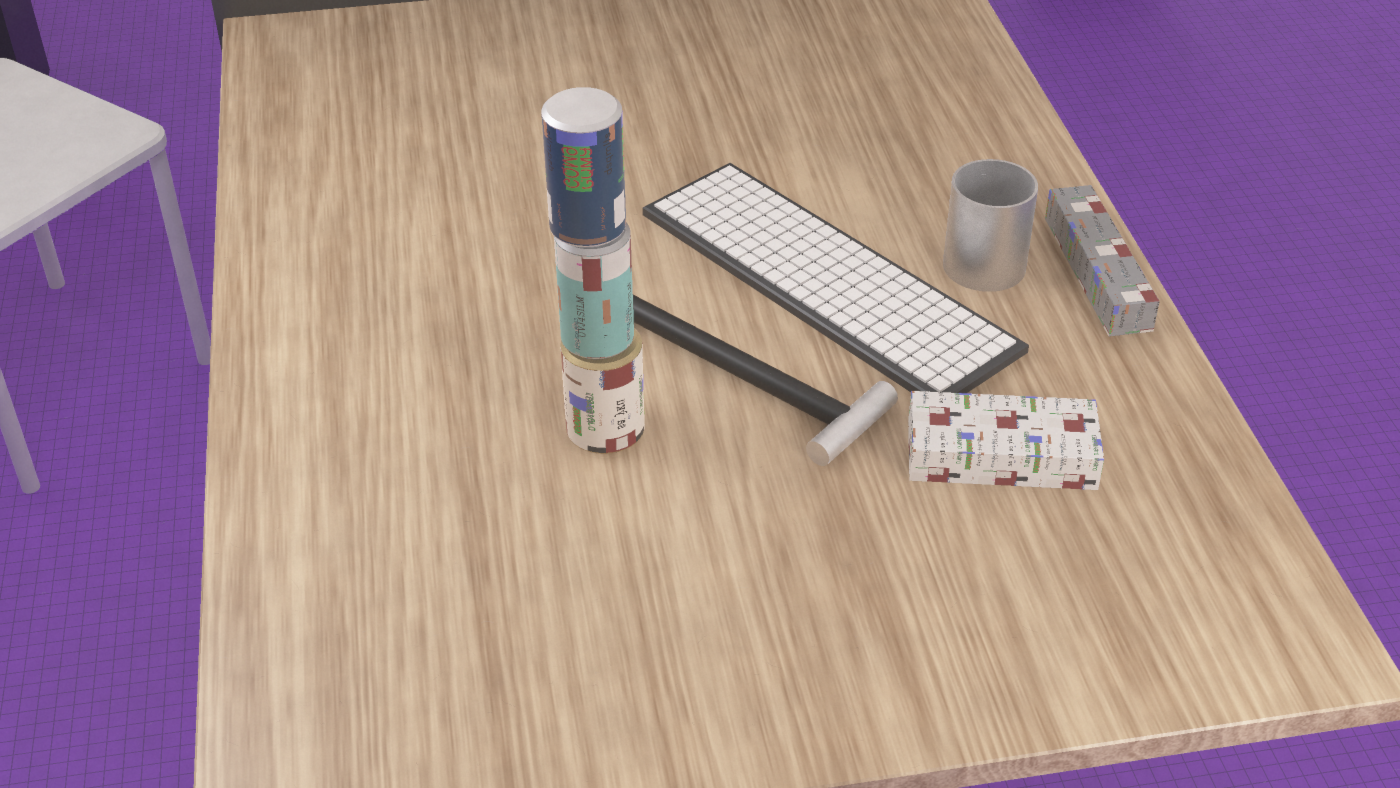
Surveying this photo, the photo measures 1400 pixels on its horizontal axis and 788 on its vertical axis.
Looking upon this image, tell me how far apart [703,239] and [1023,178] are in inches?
13.33

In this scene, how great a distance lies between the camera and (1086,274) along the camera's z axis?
1839mm

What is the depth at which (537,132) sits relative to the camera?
2.08 m

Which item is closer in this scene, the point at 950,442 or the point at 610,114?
the point at 610,114

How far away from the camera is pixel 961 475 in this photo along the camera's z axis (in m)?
1.63

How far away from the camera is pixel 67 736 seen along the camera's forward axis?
2.48 meters

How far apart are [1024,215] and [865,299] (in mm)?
180

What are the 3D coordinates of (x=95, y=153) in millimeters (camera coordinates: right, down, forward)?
(-924, -368, 2740)

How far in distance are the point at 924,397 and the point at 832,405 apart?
0.282 feet

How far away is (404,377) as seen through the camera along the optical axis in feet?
5.75

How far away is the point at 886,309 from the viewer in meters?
1.80

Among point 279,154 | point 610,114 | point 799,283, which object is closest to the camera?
point 610,114

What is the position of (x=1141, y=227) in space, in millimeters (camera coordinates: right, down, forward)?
(831, -313, 3372)

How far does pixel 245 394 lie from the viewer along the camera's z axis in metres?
1.73

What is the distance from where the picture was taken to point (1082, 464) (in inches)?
63.40

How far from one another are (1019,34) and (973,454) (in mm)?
2489

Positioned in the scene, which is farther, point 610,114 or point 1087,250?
point 1087,250
